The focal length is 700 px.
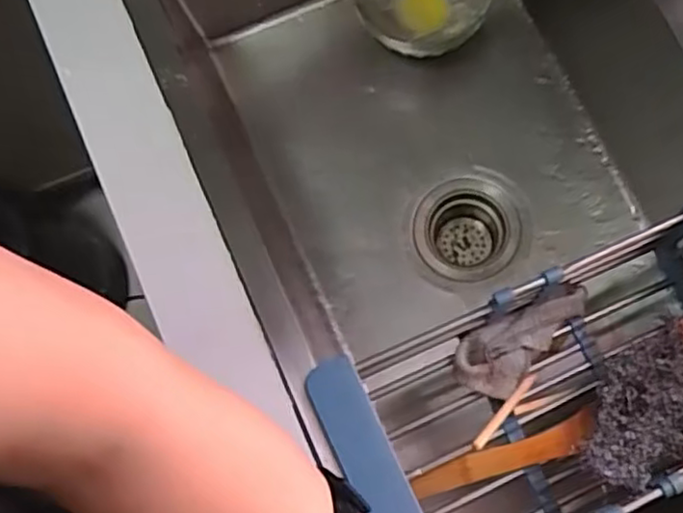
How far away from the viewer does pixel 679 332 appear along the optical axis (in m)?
0.51

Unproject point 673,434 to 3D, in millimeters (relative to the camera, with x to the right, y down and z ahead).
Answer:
(252, 134, 491)

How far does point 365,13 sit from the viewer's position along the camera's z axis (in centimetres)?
75.4

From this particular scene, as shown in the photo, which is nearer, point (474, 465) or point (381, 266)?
point (474, 465)

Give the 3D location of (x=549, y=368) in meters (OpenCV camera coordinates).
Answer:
(0.176, 0.095, 0.566)

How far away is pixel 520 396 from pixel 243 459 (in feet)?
1.09

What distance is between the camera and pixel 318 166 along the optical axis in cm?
72.4

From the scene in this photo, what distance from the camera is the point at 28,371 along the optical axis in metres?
0.22

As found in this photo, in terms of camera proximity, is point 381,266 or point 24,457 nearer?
point 24,457

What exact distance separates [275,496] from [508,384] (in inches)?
12.25

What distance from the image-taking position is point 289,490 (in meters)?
0.29

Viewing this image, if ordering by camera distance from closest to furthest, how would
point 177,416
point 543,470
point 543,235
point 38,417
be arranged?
point 38,417 → point 177,416 → point 543,470 → point 543,235

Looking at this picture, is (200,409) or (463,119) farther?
(463,119)

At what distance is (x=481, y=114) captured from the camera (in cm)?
73.4

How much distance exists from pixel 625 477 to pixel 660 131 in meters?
0.36

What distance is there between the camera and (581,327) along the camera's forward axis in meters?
0.57

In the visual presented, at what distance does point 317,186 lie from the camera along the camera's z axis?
71.9 cm

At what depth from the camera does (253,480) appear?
0.912 ft

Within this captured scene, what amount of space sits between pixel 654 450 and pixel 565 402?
0.09m

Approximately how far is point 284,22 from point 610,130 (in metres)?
0.36

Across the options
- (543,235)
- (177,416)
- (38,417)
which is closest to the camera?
(38,417)

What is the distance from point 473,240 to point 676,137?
229 mm

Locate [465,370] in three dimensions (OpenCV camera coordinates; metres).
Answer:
(0.101, 0.093, 0.551)
